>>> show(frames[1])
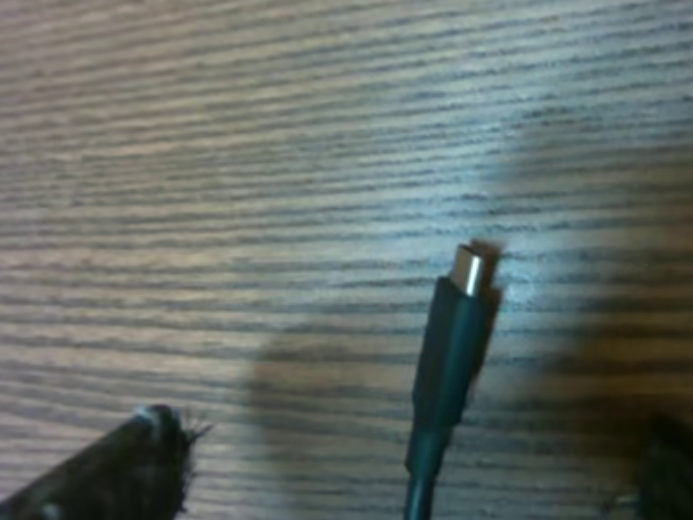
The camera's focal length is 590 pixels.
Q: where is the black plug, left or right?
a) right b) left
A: a
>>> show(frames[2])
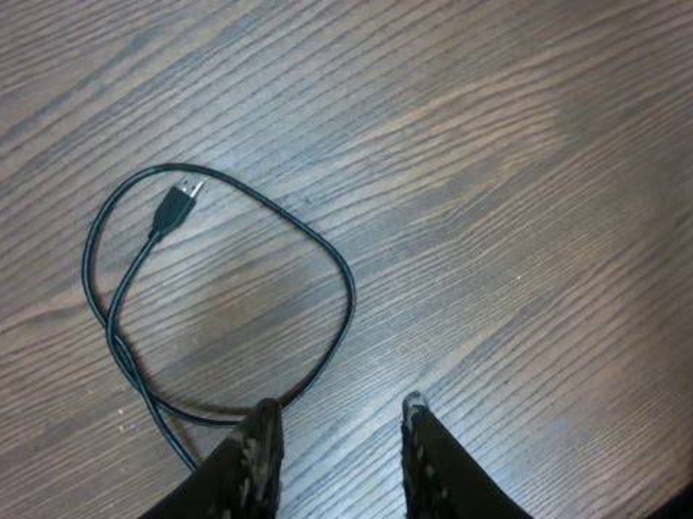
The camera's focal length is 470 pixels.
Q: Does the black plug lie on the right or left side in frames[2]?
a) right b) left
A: b
